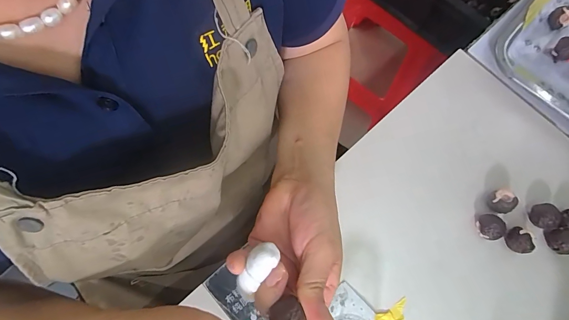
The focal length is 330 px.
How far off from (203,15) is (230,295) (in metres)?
0.248

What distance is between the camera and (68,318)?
0.228m

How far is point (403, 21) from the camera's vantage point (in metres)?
0.764

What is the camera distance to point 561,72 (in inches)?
15.42

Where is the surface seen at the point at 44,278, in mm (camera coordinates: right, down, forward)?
(-178, 88, 235)

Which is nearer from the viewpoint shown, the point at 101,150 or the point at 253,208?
the point at 101,150

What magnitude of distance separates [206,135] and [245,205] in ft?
0.493

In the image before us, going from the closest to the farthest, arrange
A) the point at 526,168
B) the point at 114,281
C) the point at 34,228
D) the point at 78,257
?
the point at 34,228 → the point at 78,257 → the point at 526,168 → the point at 114,281

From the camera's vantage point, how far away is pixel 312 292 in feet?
0.679

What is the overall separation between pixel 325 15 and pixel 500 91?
0.238 m

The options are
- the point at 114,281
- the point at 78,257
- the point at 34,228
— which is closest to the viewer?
the point at 34,228

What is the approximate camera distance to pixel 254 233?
0.250 metres

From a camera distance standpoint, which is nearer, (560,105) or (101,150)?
(101,150)

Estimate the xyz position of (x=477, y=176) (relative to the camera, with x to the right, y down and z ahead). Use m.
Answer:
(0.210, 0.018, 0.359)

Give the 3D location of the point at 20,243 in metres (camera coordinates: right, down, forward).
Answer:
(-0.162, 0.051, 0.195)

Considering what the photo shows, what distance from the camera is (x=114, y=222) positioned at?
0.687ft

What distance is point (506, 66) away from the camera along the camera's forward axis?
1.216 ft

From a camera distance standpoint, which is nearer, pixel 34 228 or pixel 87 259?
pixel 34 228

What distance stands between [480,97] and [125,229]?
0.394 meters

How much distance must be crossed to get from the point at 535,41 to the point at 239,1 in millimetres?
386

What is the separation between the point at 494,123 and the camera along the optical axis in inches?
14.83

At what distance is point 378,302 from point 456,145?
19.6 centimetres

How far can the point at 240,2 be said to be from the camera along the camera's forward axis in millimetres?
213
